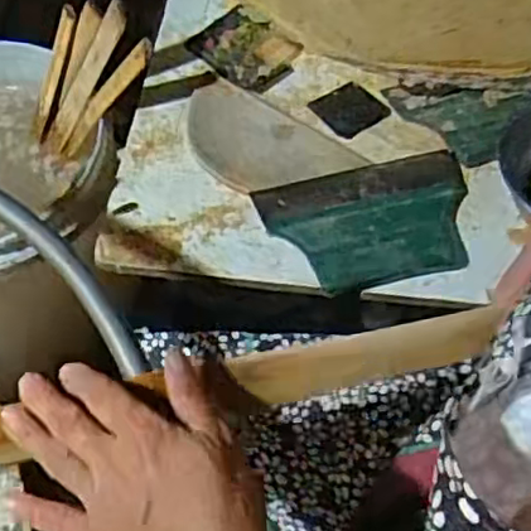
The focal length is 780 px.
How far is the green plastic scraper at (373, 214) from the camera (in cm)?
72.6
